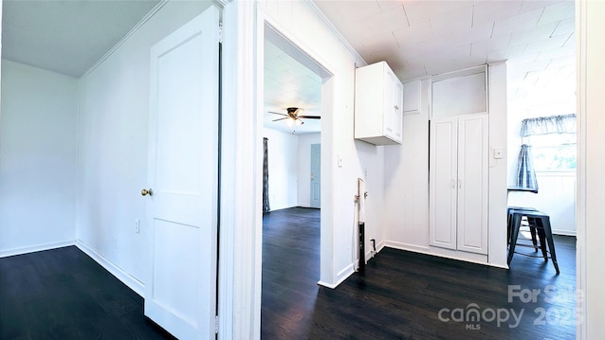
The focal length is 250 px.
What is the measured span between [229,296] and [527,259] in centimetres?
358

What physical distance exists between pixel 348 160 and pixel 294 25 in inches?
53.1

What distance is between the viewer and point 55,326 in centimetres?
174

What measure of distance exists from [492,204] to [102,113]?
4.61 meters

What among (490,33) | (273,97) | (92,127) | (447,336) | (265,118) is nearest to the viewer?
(447,336)

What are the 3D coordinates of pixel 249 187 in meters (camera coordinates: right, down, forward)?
(-0.30, 0.10, 1.45)

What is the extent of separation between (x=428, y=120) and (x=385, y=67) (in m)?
1.19

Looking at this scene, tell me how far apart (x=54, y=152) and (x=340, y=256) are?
3972 mm

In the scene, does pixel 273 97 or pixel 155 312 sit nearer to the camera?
pixel 155 312

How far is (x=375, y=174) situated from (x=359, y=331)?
2043 mm

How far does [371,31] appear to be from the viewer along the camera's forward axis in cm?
236

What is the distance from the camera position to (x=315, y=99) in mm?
4378

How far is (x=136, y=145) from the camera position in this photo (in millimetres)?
2250

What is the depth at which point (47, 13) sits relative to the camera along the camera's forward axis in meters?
2.16

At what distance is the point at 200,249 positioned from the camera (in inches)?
58.7

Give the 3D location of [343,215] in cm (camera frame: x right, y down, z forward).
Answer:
(42, 46, 253)

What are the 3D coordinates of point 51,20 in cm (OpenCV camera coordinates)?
(-224, -134, 225)

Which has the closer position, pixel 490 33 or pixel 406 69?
pixel 490 33

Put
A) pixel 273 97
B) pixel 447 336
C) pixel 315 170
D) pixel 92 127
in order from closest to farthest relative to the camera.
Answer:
1. pixel 447 336
2. pixel 92 127
3. pixel 273 97
4. pixel 315 170

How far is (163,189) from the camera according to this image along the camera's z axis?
173 cm

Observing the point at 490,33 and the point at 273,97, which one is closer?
the point at 490,33

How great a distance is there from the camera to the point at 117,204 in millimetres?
2515

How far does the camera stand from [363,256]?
2.76 m
